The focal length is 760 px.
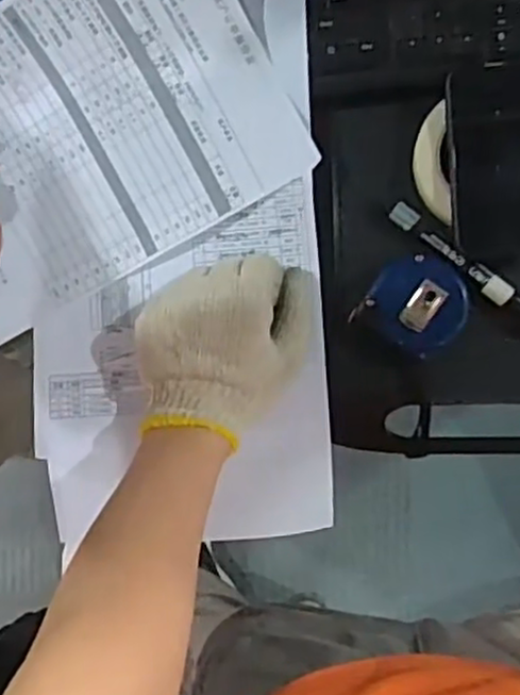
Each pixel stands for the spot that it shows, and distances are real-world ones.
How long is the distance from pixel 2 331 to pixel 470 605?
109.2 cm

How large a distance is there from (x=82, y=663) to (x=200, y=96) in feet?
1.27

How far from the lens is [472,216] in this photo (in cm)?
53.2

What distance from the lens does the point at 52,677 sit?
1.017 feet

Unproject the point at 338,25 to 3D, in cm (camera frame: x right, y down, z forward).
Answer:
(5.7, -23.2, 53.9)

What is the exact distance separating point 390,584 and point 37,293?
103.1 centimetres

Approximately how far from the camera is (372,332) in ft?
1.76

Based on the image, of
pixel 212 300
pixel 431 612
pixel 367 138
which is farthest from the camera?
pixel 431 612

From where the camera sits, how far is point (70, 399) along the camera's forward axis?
0.56 metres

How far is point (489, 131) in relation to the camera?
52.2 centimetres

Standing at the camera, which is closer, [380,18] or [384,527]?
[380,18]

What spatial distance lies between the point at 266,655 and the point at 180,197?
39.7cm

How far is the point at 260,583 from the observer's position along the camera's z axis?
143.1 cm

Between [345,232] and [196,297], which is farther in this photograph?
[345,232]

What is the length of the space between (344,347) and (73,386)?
20.2cm

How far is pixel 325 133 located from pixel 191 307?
0.17 m

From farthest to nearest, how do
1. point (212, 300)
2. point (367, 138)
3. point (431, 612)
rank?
point (431, 612) → point (367, 138) → point (212, 300)

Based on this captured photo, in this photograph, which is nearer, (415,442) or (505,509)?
(415,442)

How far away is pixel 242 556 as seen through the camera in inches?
56.90

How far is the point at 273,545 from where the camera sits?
1.43m

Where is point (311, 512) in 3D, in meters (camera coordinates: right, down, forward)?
(0.037, 0.120, 0.559)

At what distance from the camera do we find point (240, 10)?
52.2 centimetres

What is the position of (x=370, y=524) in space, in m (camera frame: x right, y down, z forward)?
(0.203, 0.325, 1.415)
